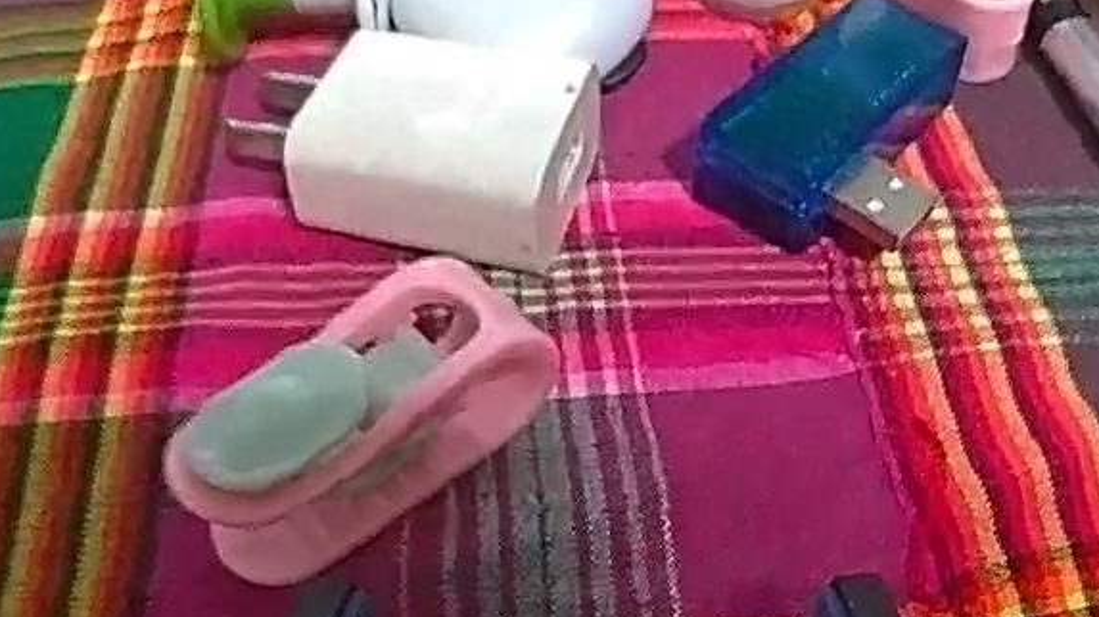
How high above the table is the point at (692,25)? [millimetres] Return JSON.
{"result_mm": 0}
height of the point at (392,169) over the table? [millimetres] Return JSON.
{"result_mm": 16}
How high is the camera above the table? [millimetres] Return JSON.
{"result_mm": 127}
